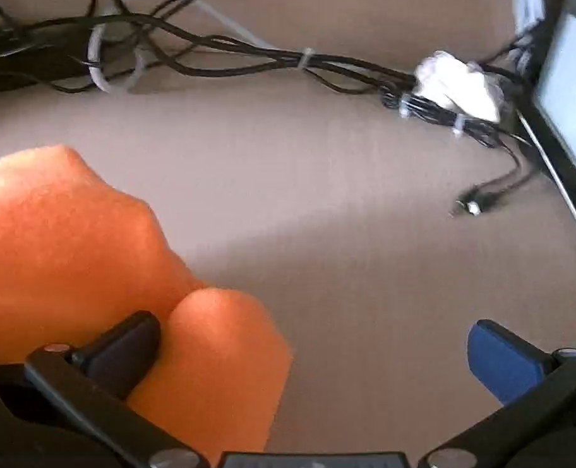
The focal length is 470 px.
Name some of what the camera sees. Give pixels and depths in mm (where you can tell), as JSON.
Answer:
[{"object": "loose plug", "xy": [470, 204], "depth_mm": 294}, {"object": "orange garment", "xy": [4, 264]}]

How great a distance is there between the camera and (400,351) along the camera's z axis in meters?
0.223

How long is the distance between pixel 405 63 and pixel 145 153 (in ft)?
0.807

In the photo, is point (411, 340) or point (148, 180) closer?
point (411, 340)

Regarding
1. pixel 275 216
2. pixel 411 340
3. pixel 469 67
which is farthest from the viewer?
pixel 469 67

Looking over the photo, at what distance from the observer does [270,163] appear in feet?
1.042

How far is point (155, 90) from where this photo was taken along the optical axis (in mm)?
373

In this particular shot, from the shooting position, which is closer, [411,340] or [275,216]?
[411,340]

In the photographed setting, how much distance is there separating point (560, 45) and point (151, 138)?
0.315 m

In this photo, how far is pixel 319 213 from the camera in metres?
0.286

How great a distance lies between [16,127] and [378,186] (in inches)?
11.21

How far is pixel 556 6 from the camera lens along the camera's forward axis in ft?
0.951

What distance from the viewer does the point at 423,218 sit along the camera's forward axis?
0.950ft

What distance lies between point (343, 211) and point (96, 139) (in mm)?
186

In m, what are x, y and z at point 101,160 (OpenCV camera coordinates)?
(-0.129, -0.050, 0.307)

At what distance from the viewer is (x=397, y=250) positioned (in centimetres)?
27.0

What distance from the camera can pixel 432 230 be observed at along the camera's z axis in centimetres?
28.3

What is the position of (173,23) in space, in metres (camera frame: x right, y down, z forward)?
(-0.099, -0.177, 0.366)
